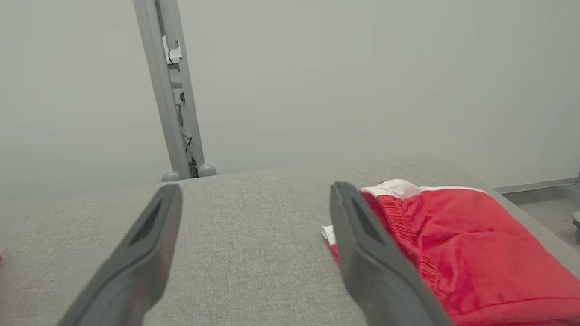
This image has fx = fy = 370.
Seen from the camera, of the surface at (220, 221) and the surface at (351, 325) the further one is the surface at (220, 221).
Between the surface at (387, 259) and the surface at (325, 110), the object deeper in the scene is the surface at (325, 110).
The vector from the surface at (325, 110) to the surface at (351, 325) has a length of 57.5 cm.
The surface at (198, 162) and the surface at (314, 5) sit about 39.2 cm from each other.
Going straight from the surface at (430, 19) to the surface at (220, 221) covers 61.2 cm.
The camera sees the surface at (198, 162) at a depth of 78.8 cm.
